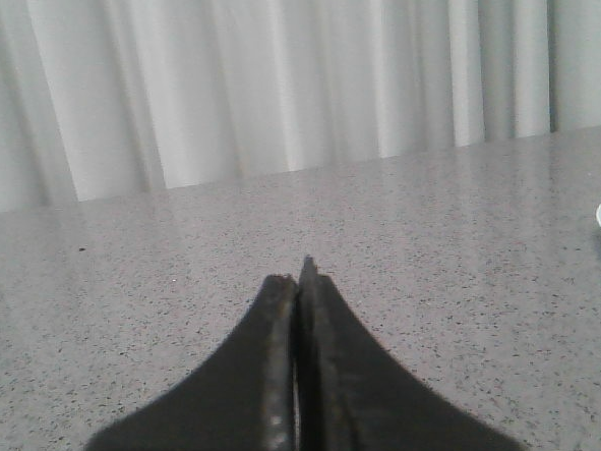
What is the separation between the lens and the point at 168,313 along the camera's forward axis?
1.202ft

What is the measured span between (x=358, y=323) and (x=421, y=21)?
0.654 metres

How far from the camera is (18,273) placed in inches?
19.31

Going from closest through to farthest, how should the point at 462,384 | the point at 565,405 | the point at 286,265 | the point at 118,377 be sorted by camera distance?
the point at 565,405 → the point at 462,384 → the point at 118,377 → the point at 286,265

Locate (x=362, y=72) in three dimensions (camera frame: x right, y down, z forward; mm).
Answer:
(86, -211, 680)

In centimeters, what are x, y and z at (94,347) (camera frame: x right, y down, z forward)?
(-13.6, 8.0, 33.6)

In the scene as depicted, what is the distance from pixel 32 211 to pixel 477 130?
0.651 m

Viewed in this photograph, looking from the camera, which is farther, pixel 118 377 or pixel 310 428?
pixel 118 377

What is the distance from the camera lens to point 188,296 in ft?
1.267

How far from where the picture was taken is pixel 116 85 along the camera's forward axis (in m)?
0.683

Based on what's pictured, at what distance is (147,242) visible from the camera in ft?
1.693

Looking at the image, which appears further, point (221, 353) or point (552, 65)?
point (552, 65)

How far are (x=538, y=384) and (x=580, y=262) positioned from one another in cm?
13.8

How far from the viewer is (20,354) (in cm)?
34.2

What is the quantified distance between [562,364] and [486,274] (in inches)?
3.98

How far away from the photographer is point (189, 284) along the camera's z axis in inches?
15.95

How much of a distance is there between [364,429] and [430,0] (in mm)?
689

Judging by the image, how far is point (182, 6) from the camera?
637 mm

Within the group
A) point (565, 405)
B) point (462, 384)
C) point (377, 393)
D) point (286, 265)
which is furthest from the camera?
point (286, 265)

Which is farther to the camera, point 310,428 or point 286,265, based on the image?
point 286,265

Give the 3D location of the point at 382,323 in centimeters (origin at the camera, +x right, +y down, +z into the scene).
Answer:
(5.1, 6.0, 31.1)

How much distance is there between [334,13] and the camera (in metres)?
0.655

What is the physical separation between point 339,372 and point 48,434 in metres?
0.245
